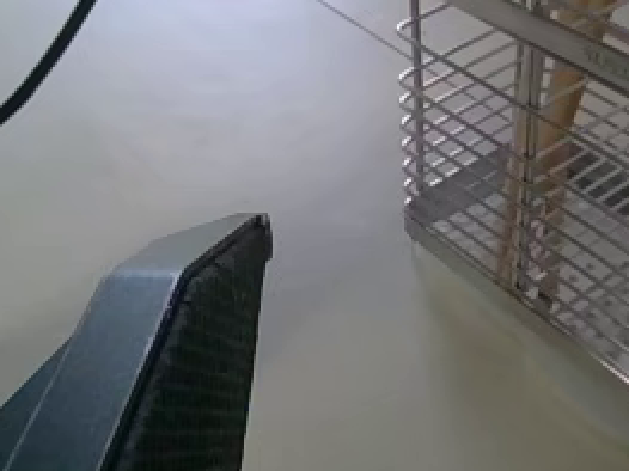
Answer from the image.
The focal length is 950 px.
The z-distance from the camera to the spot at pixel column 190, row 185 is 442 mm.
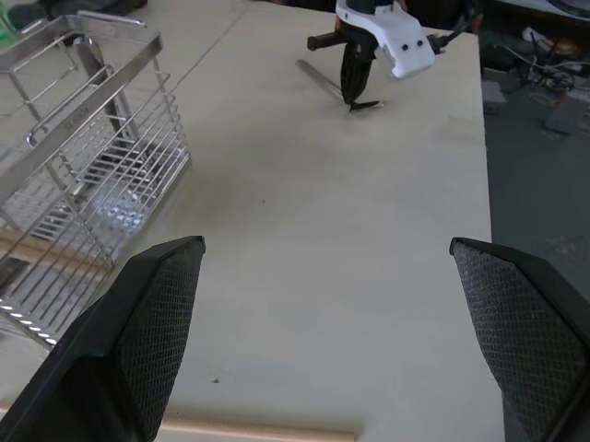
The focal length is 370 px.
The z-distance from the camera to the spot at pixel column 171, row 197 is 348 mm.
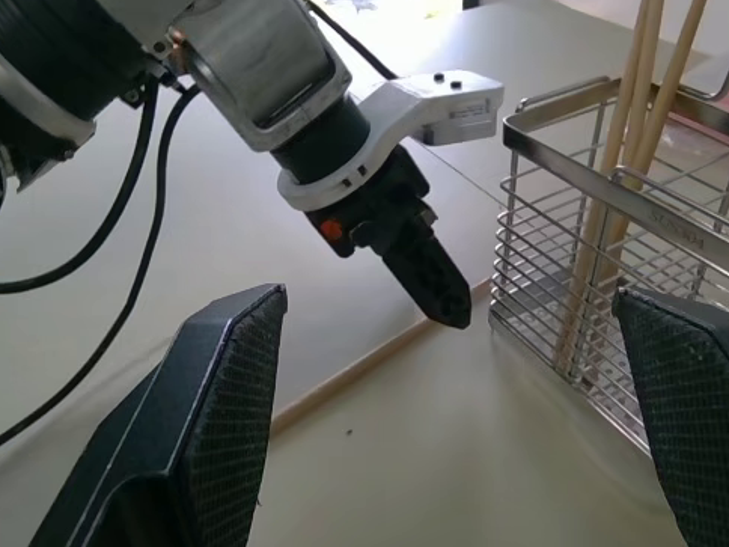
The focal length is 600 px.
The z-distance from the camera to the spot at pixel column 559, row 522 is 271 mm.
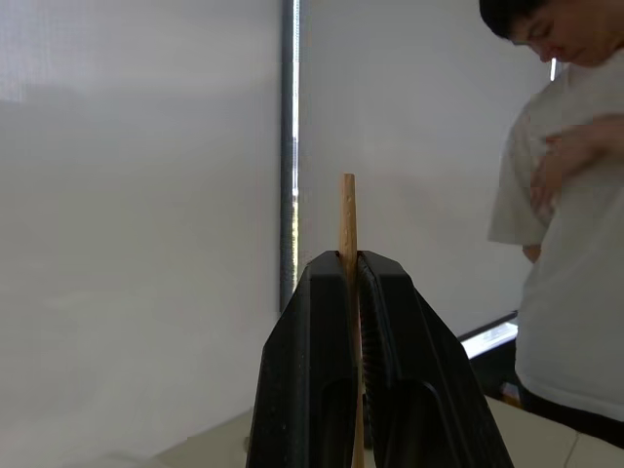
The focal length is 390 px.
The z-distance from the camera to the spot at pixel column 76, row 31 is 547 mm.
